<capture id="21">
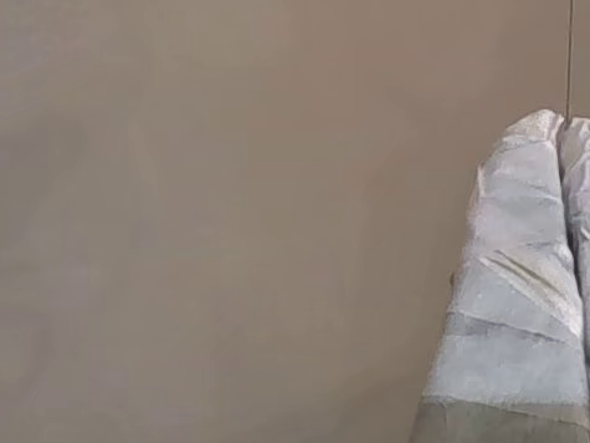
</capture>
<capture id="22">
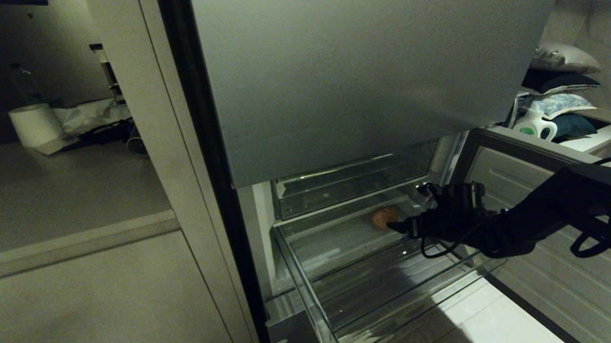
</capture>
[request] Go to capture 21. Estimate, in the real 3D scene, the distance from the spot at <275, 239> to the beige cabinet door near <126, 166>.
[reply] 7.5 centimetres.
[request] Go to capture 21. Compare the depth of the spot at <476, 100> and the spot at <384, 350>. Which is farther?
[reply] The spot at <384, 350>.
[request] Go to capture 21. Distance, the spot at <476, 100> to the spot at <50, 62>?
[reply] 17.1 centimetres.
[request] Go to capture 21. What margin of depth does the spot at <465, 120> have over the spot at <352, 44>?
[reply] 5.0 centimetres.
